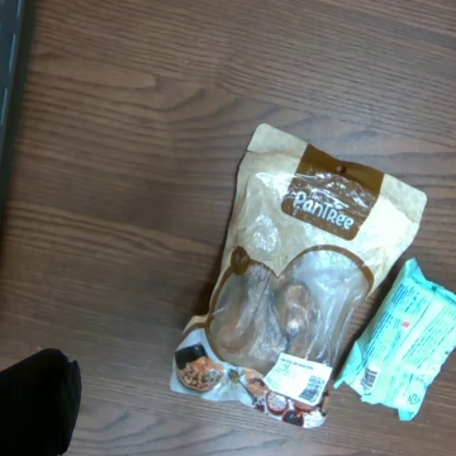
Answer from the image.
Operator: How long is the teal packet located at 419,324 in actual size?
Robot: 116mm.
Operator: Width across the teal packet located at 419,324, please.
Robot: 71mm.
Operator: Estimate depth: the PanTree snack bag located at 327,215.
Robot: 332mm.
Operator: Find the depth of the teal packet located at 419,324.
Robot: 336mm.
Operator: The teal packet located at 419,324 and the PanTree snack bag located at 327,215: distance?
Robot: 117mm.
